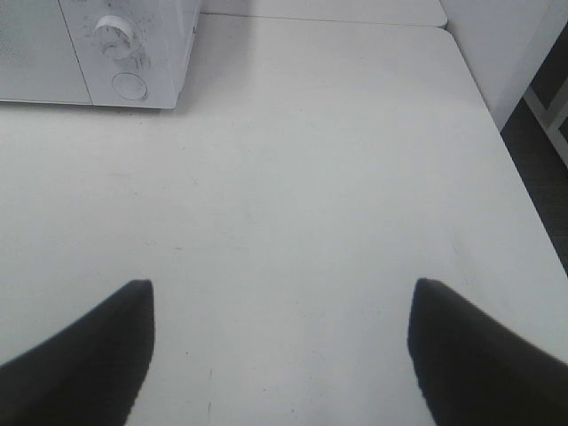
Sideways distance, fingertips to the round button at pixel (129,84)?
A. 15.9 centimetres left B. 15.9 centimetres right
A. 15.9 centimetres left
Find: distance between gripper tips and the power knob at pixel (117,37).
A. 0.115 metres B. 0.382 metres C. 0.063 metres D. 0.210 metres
B. 0.382 metres
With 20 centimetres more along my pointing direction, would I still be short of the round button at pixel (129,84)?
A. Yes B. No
A. Yes
